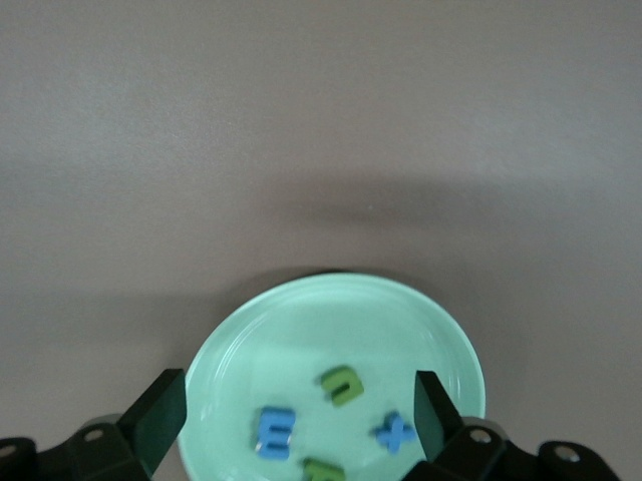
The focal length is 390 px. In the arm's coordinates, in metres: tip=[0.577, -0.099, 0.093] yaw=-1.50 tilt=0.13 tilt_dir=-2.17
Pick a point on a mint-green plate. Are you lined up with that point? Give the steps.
Mint-green plate: pixel (313, 325)
Spot straight below the gripper: (294, 317)
Offset right in the picture ≈ 0.012 m
Offset up in the picture ≈ -0.006 m
Picture right, in the arm's axes = (cos(yaw), sin(yaw)) = (cos(-1.50), sin(-1.50)) = (0.071, -0.997)
Picture up, in the arm's axes = (-sin(yaw), cos(yaw)) = (0.997, 0.071)
Move = offset right × picture right + offset up × picture up = 0.012 × (0.071, -0.997) + (-0.006) × (0.997, 0.071) = (-0.005, -0.012) m
Goal = tip + move = (0.577, -0.099) + (-0.005, -0.012) = (0.572, -0.111) m
Length of the move = √((-0.005)² + (-0.012)²) = 0.013 m
Lined up (within 0.02 m)? 0.013 < 0.02, so yes
